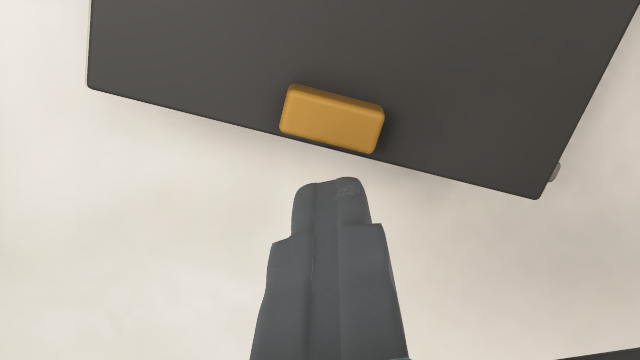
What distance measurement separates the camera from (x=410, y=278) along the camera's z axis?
0.266 meters

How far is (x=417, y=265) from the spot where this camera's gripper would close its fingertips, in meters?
0.123

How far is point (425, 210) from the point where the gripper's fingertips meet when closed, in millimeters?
106

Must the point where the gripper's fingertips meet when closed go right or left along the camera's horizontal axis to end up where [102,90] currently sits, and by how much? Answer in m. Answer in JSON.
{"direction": "left", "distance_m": 0.072}

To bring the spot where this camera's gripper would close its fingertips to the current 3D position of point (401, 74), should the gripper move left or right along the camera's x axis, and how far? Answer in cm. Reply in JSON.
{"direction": "right", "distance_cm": 1.9}

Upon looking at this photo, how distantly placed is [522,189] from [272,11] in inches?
3.89

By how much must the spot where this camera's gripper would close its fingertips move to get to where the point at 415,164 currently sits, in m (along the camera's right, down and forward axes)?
(0.026, -0.017, 0.010)

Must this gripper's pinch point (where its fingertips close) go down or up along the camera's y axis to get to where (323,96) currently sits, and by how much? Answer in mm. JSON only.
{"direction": "up", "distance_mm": 37}

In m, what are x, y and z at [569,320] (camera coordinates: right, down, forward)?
(0.138, 0.078, 0.276)

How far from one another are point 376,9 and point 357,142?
3.8cm

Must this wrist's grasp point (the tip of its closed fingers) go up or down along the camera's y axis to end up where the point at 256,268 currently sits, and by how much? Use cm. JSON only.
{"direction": "down", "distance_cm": 3.5}

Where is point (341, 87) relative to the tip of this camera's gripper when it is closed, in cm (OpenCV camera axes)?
(0.1, -4.0, -0.1)

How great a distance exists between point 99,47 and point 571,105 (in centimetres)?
14.4

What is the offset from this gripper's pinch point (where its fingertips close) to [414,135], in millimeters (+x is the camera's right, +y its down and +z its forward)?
(25, -26, 5)

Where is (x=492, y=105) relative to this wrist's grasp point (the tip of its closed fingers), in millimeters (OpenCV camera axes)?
(48, -35, 1)

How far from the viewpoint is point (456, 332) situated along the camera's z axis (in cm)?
28.1

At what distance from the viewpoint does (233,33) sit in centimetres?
14.6

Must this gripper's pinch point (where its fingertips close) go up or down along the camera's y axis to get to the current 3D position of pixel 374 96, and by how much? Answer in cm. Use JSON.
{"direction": "up", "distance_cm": 3.8}

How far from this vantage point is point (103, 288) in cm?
27.2

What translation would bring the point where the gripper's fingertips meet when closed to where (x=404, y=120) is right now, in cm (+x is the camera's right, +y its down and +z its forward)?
(2.1, -3.1, 0.3)
